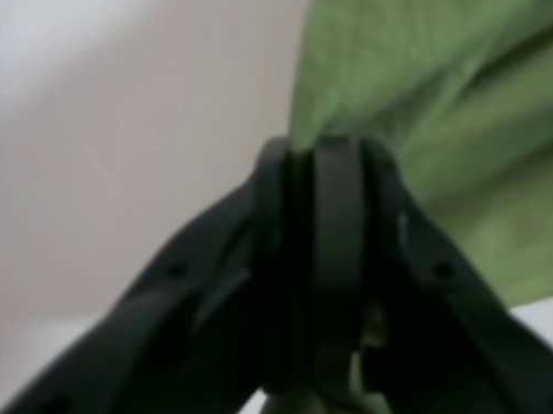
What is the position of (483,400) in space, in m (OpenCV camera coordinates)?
(0.023, 0.022, 0.065)

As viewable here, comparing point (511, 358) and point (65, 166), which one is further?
point (65, 166)

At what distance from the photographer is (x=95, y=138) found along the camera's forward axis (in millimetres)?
206

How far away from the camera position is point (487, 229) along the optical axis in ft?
0.53

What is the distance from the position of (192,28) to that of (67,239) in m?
0.08

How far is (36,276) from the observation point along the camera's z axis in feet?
0.68

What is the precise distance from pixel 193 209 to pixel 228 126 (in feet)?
0.10

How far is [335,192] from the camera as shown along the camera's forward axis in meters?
0.10

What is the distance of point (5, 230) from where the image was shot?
21.0cm

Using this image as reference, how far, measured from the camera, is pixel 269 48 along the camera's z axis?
0.645 feet

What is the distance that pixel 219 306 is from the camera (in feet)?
0.27

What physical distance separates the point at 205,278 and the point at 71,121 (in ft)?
0.47

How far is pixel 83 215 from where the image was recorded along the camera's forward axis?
0.20 m

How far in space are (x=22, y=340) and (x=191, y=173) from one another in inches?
3.19

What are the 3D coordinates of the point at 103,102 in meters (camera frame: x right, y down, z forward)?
(-0.058, -0.035, 0.206)

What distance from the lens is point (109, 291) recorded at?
7.91 inches

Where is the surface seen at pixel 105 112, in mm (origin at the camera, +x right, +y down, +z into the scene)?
(-57, -32, 206)

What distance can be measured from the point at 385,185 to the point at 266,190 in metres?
0.02

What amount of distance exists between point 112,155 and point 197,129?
31 mm
